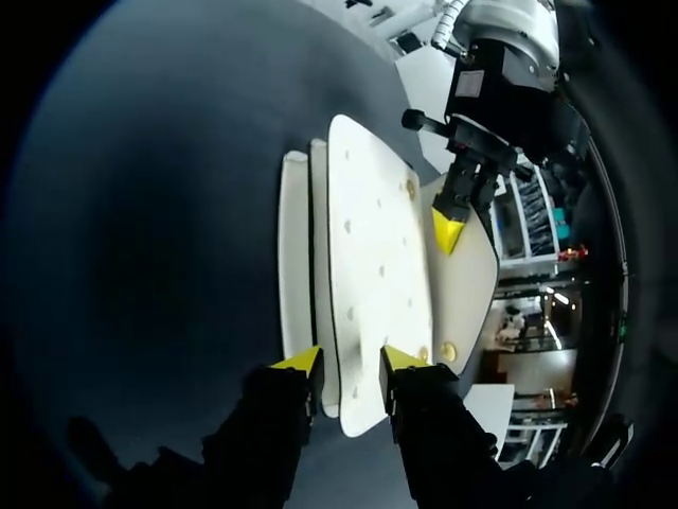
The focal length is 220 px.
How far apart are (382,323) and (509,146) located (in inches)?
6.53

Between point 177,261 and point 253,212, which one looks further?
point 253,212

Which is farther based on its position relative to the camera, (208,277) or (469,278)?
(469,278)

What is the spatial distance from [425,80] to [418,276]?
0.50 metres

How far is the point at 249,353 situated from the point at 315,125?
20.4cm

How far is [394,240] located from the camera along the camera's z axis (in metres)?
0.16

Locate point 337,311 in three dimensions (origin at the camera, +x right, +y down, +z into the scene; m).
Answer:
(-0.006, 0.023, 0.106)

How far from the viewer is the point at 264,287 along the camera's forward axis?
13.8 centimetres

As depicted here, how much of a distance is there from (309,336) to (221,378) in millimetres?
68

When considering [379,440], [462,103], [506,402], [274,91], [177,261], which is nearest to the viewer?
[177,261]

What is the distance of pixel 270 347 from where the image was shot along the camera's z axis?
135mm

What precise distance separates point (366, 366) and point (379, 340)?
0.72 inches

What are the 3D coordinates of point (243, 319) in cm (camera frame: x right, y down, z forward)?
(-6.6, 3.5, 12.4)

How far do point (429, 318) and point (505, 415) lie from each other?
18.14 inches

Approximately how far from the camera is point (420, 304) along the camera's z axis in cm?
17.4

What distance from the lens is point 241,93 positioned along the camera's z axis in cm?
12.9

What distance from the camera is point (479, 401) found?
0.45m

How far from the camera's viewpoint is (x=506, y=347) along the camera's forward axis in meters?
3.12

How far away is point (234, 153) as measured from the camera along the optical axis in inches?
5.03

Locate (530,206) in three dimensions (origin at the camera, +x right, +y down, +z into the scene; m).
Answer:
(1.958, -0.620, 1.813)

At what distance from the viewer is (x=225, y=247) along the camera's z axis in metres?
0.12

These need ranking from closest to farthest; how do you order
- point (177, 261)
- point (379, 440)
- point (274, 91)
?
point (177, 261), point (274, 91), point (379, 440)

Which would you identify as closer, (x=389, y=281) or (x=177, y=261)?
(x=177, y=261)
